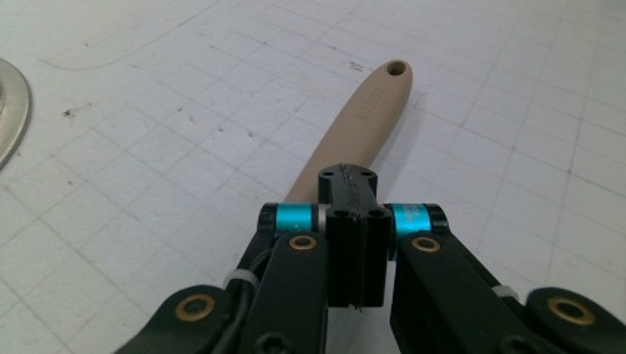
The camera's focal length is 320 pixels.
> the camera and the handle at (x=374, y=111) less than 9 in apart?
yes
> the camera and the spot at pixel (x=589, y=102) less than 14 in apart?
yes
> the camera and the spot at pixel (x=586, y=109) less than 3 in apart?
no
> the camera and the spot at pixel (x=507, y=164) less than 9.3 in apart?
yes
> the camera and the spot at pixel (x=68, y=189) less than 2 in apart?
no
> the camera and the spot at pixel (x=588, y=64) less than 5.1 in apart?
no
